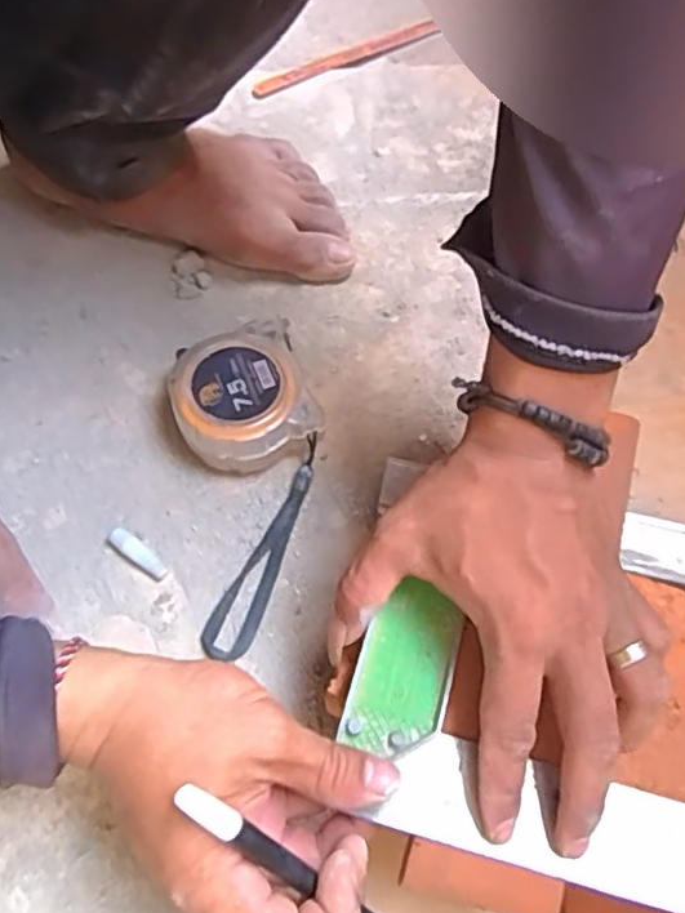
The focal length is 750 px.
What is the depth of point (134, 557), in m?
0.396
